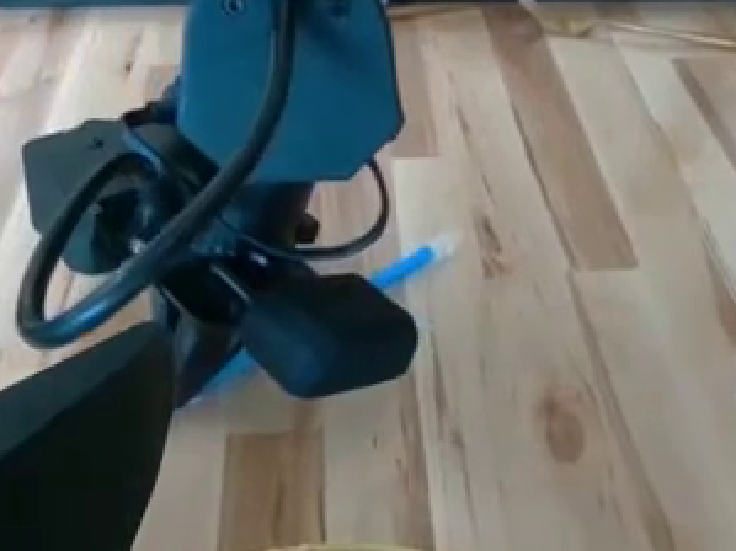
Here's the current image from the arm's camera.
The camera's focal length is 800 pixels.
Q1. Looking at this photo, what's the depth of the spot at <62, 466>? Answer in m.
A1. Looks like 0.079m.

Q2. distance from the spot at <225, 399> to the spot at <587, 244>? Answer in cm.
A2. Estimated: 22.8cm.

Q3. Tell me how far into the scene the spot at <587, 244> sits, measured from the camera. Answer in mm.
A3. Around 471mm.

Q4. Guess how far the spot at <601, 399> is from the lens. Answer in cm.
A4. I'd say 39.5cm.

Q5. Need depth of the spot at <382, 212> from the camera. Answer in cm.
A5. Depth: 46.1cm.

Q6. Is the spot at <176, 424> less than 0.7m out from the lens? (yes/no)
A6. Yes

